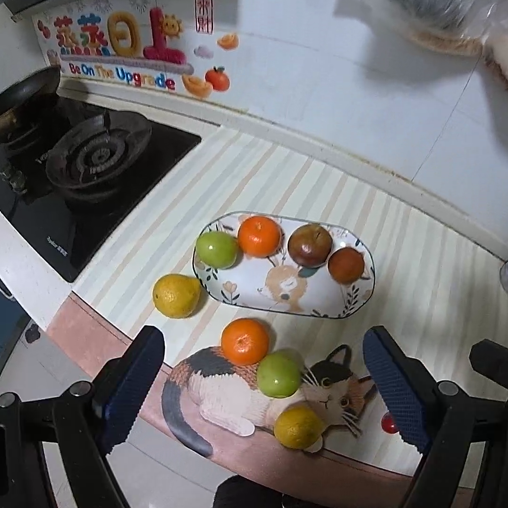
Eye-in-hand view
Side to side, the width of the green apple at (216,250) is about 6.7 cm.
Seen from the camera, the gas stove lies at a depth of 51.8 cm.
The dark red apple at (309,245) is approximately 6.0 cm in width.
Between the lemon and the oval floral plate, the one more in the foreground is the lemon.
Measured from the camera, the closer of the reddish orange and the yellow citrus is the yellow citrus.
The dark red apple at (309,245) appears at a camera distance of 40.4 cm.
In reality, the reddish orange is 5.5 cm wide.
